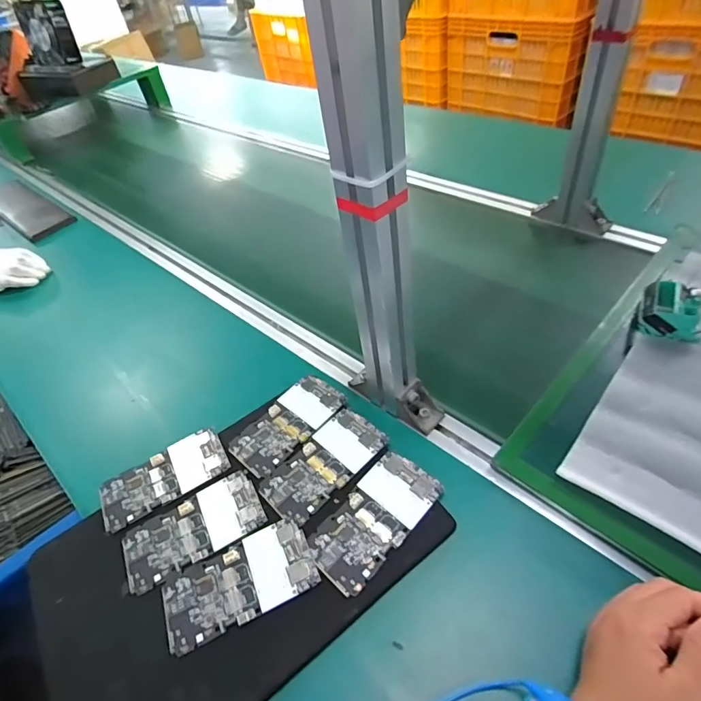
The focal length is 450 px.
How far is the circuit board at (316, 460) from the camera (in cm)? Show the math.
Edge pixels: (274, 510), (369, 421)
True span ~ 13.3 cm
Span in the image = sqrt((369 - 274)**2 + (510 - 421)**2) = 130 px
Depth = focal length * true span / span in the image = 450 * 13.3 / 130 = 46.0 cm
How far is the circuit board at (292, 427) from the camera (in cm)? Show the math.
Edge pixels: (242, 465), (328, 384)
True span ~ 13.2 cm
Span in the image = sqrt((328 - 242)**2 + (465 - 384)**2) = 118 px
Depth = focal length * true span / span in the image = 450 * 13.2 / 118 = 50.3 cm
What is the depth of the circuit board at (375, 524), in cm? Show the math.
Edge pixels: (422, 469), (324, 575)
True span ~ 13.3 cm
Span in the image = sqrt((422 - 324)**2 + (575 - 469)**2) = 144 px
Depth = focal length * true span / span in the image = 450 * 13.3 / 144 = 41.6 cm
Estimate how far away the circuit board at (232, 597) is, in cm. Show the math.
Edge pixels: (165, 623), (309, 547)
True span ~ 14.2 cm
Span in the image = sqrt((309 - 165)**2 + (623 - 547)**2) = 163 px
Depth = focal length * true span / span in the image = 450 * 14.2 / 163 = 39.2 cm
